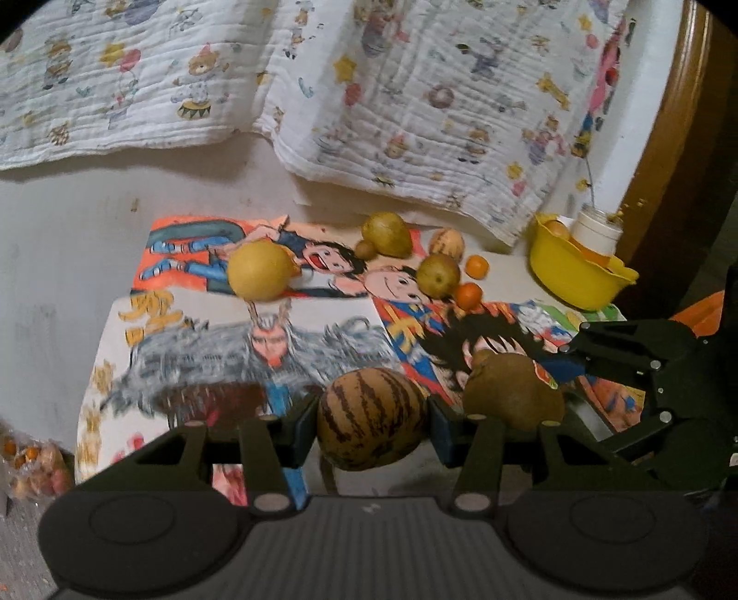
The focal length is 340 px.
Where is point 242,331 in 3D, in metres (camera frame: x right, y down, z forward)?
(-0.106, 0.010, 0.265)

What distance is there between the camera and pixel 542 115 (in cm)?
38.9

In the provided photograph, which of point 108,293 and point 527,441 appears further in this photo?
point 108,293

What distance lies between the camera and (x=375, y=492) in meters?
0.20

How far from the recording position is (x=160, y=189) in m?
0.34

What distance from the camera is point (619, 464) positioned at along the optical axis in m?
0.06

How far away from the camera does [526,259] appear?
0.60 metres

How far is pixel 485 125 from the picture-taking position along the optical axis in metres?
0.40

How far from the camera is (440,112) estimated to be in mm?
366

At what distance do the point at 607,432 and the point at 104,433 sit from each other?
16.77 inches

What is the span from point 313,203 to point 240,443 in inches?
14.30

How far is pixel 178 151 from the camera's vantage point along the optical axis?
31.6 centimetres

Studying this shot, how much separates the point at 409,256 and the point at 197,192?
0.30 metres

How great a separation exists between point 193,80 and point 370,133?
20.6 centimetres

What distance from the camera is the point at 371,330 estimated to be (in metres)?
0.32

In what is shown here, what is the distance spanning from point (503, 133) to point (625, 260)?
37.0 cm

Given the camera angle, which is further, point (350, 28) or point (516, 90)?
point (516, 90)

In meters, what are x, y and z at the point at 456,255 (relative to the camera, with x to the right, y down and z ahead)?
(0.120, -0.090, 0.472)

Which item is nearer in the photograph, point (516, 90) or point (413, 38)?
point (413, 38)

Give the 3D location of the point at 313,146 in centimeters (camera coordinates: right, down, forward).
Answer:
(-5.8, -17.0, 30.3)

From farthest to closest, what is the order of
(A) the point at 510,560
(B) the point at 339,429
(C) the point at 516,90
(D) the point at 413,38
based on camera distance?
1. (C) the point at 516,90
2. (D) the point at 413,38
3. (B) the point at 339,429
4. (A) the point at 510,560

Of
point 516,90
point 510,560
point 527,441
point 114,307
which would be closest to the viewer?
point 510,560

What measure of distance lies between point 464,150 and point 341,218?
0.641 ft
